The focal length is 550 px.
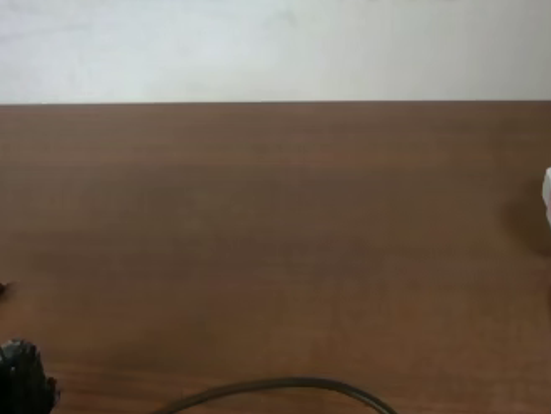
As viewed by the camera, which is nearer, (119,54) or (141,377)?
(141,377)

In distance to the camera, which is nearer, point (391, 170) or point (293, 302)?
point (293, 302)

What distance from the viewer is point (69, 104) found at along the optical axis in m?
0.670

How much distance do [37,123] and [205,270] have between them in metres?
0.359

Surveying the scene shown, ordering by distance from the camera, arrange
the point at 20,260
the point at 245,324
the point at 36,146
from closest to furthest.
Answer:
the point at 245,324, the point at 20,260, the point at 36,146

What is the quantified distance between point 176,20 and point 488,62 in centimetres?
34.3

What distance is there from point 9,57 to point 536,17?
0.596 m

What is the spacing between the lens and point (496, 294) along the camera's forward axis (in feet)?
1.124

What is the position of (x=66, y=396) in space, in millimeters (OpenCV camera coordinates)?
(-114, 103, 311)

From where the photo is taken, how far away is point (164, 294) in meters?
0.373

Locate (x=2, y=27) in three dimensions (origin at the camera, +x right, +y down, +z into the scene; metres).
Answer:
(-0.313, -0.206, 0.631)

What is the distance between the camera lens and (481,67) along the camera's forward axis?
571 millimetres

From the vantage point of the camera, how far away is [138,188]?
492mm

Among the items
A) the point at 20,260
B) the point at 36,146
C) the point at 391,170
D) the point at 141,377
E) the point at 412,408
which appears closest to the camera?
the point at 412,408

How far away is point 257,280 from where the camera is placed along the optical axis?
1.232 ft

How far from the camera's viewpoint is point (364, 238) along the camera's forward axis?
0.404 m

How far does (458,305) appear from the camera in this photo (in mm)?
338

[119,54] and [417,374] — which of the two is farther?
[119,54]

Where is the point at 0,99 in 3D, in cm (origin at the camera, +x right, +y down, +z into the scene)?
(-33.9, -13.4, 68.7)

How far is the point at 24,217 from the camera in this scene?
0.471 meters

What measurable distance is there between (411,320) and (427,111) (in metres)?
0.312

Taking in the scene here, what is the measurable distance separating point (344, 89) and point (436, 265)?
0.297 metres

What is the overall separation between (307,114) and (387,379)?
1.163 feet
